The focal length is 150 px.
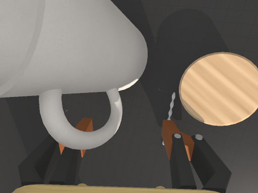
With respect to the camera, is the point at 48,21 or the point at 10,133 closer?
the point at 48,21

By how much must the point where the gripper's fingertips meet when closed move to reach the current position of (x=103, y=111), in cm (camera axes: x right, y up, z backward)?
(-2.6, 1.1, -3.1)

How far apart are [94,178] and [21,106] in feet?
0.496

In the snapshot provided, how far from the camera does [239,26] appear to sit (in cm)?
11.5

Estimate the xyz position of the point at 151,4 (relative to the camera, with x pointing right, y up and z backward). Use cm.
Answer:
(2.1, 8.6, -13.9)

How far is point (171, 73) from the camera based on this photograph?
5.36 inches

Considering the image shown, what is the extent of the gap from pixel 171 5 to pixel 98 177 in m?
0.195

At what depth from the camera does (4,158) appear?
24.7 centimetres

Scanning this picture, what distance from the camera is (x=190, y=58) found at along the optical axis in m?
0.129

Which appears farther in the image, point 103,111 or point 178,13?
point 103,111

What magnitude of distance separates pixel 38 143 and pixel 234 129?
0.769 ft

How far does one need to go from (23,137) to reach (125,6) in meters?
0.230

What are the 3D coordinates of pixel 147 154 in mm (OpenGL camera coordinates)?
(18, -58, -150)

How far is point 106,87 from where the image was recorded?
114 mm

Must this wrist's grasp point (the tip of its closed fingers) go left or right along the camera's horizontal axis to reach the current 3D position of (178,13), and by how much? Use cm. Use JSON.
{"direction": "right", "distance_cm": 4.5}

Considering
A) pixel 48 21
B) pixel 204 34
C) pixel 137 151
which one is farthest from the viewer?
pixel 137 151

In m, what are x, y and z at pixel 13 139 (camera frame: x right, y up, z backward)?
(-0.181, -0.068, -0.235)

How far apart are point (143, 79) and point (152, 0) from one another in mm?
74

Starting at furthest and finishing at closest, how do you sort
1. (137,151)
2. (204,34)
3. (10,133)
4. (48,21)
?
(10,133) → (137,151) → (204,34) → (48,21)

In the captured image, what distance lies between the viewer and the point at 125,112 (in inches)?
6.16

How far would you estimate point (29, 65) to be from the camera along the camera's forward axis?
49 mm

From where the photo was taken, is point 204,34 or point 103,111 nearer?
point 204,34

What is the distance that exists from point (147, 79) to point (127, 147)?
0.244ft

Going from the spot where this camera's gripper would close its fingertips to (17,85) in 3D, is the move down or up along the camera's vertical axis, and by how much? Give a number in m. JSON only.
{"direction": "up", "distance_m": 0.031}

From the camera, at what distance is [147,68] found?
0.145 metres

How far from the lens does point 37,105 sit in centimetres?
20.8

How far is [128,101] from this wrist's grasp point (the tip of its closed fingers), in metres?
0.029
